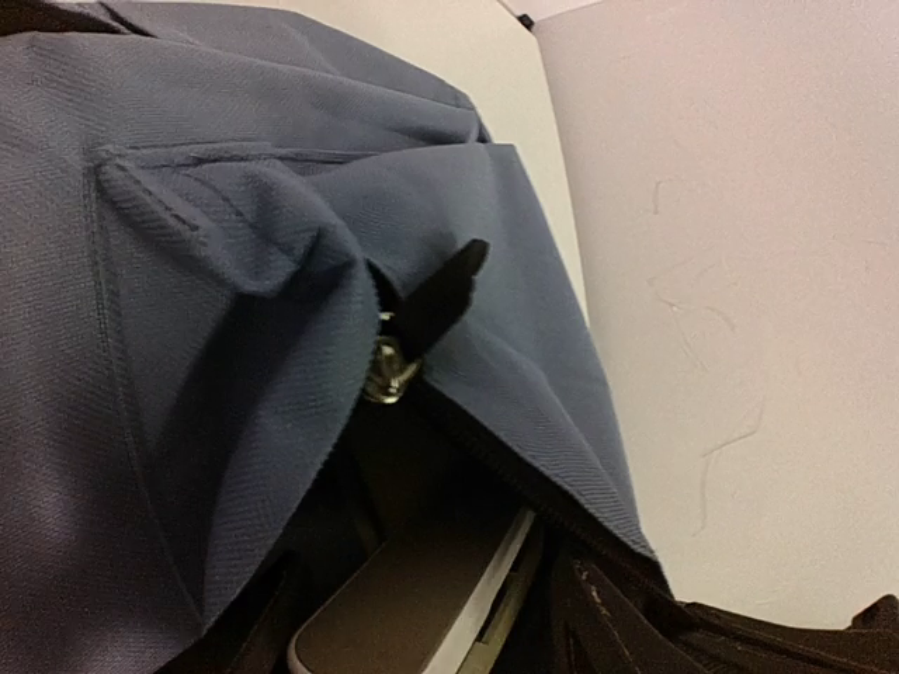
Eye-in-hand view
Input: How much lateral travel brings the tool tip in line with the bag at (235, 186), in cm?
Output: left by 3.9 centimeters
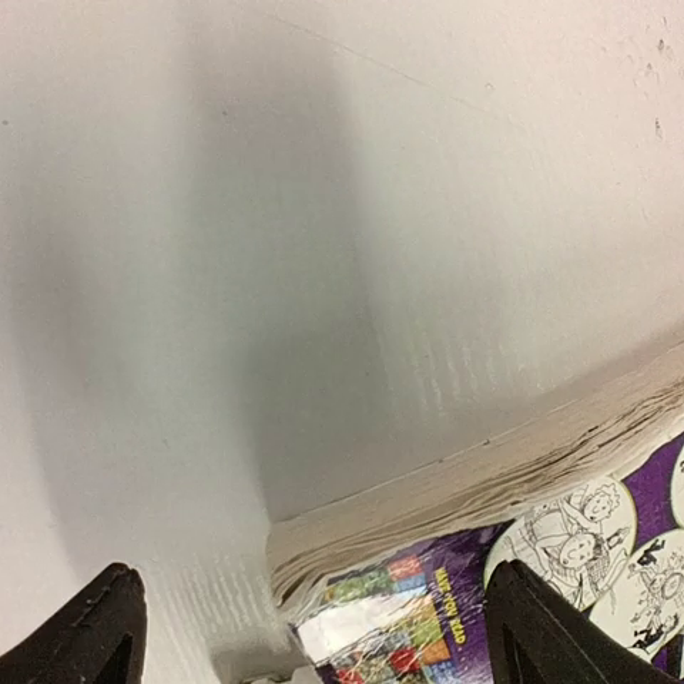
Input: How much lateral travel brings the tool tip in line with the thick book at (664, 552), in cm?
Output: right by 9.0 centimeters
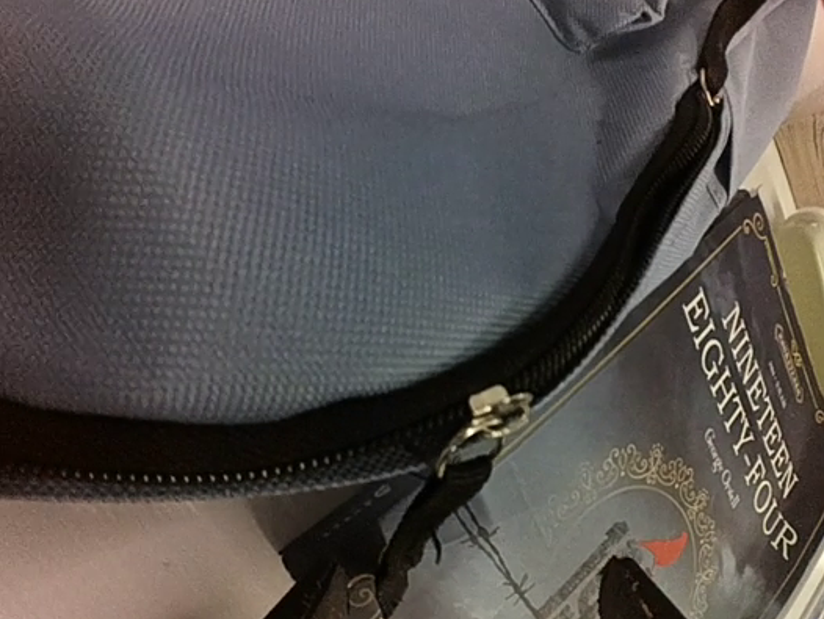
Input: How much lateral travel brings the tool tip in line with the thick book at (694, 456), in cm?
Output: right by 6.8 centimeters
